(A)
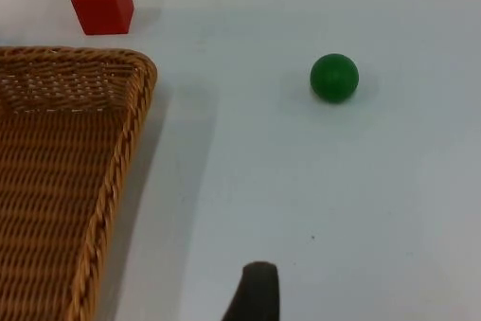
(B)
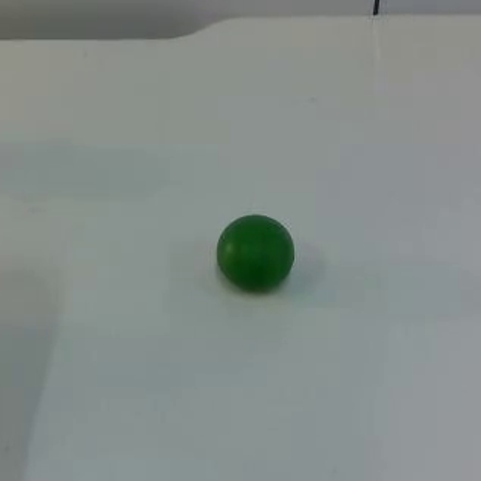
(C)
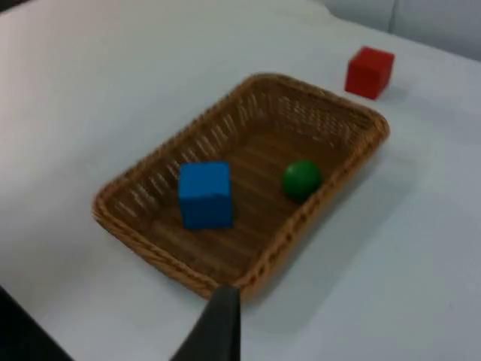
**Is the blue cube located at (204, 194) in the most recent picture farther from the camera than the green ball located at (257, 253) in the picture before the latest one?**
Nope

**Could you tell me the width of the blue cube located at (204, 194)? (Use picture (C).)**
Approximately 5.1 centimeters

